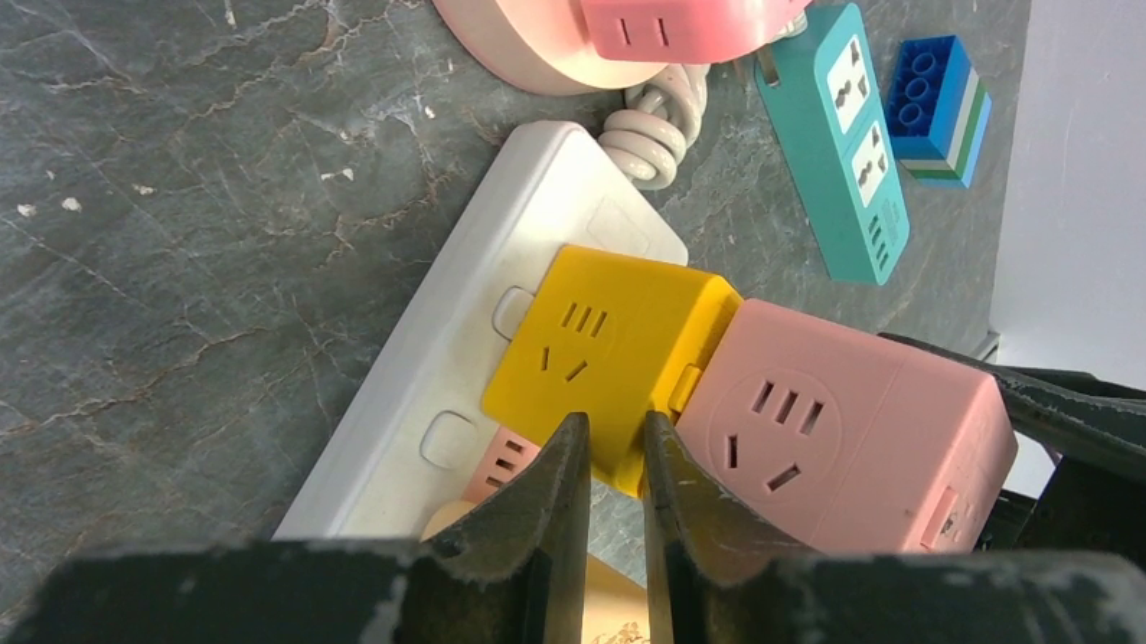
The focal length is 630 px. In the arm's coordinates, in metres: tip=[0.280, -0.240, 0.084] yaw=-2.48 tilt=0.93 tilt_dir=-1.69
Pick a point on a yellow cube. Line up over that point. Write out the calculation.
Yellow cube: pixel (626, 323)
Going straight down, the gripper lands at: (527, 390)
Error right in the image ≈ 0.016 m
Error up in the image ≈ 0.021 m
Image right, in the arm's axes = (cos(yaw), sin(yaw)) = (cos(-2.48), sin(-2.48)) = (-0.789, -0.614)
Image up, in the arm's axes = (-sin(yaw), cos(yaw)) = (0.614, -0.789)
Move = error right · image right + error up · image up = 0.016 · (-0.789, -0.614) + 0.021 · (0.614, -0.789) = (0.000, -0.026) m
Goal = tip + move = (0.280, -0.240) + (0.000, -0.026) = (0.280, -0.266) m
Distance to move = √(0.000² + (-0.026)²) = 0.026 m
Lined up already (within 0.02 m)? 0.026 ≥ 0.02, so no
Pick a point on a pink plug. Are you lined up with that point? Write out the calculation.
Pink plug: pixel (846, 428)
Going straight down, the gripper lands at: (527, 390)
Error right in the image ≈ 0.023 m
Error up in the image ≈ 0.006 m, after correcting for the viewing angle (in raw pixels, the point is below the landing spot)
Image right, in the arm's axes = (cos(yaw), sin(yaw)) = (cos(-2.48), sin(-2.48)) = (-0.789, -0.614)
Image up, in the arm's axes = (-sin(yaw), cos(yaw)) = (0.614, -0.789)
Move = error right · image right + error up · image up = 0.023 · (-0.789, -0.614) + 0.006 · (0.614, -0.789) = (-0.014, -0.019) m
Goal = tip + move = (0.280, -0.240) + (-0.014, -0.019) = (0.266, -0.259) m
Distance to move = √((-0.014)² + (-0.019)²) = 0.024 m
Lined up (within 0.02 m)? 0.024 ≥ 0.02, so no
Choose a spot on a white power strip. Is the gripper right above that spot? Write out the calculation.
White power strip: pixel (554, 200)
Going straight down, the gripper lands at: (527, 390)
Error right in the image ≈ 0.024 m
Error up in the image ≈ 0.050 m
Image right, in the arm's axes = (cos(yaw), sin(yaw)) = (cos(-2.48), sin(-2.48)) = (-0.789, -0.614)
Image up, in the arm's axes = (-sin(yaw), cos(yaw)) = (0.614, -0.789)
Move = error right · image right + error up · image up = 0.024 · (-0.789, -0.614) + 0.050 · (0.614, -0.789) = (0.012, -0.054) m
Goal = tip + move = (0.280, -0.240) + (0.012, -0.054) = (0.292, -0.294) m
Distance to move = √(0.012² + (-0.054)²) = 0.055 m
Lined up (within 0.02 m)? 0.055 ≥ 0.02, so no
